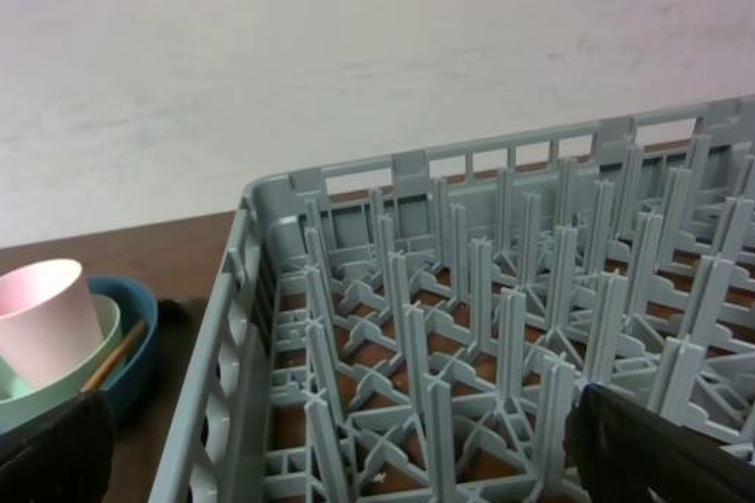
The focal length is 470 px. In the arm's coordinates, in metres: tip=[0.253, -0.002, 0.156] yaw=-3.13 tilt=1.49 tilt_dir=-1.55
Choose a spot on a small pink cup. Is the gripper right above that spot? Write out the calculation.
Small pink cup: at (29, 310)
Going straight down, the gripper lands: below the image
Error right in the image ≈ -0.215 m
Error up in the image ≈ 0.181 m
Image right, in the arm's axes = (cos(yaw), sin(yaw)) = (cos(-3.13), sin(-3.13)) = (-1.000, -0.012)
Image up, in the arm's axes = (-sin(yaw), cos(yaw)) = (0.012, -1.000)
Move = error right × image right + error up × image up = -0.215 × (-1.000, -0.012) + 0.181 × (0.012, -1.000) = (0.217, -0.178) m
New position = tip + move = (0.253, -0.002) + (0.217, -0.178) = (0.470, -0.180) m
Distance to move = √(0.217² + (-0.178)²) = 0.281 m
Lined up (within 0.02 m)? 0.281 ≥ 0.02, so no
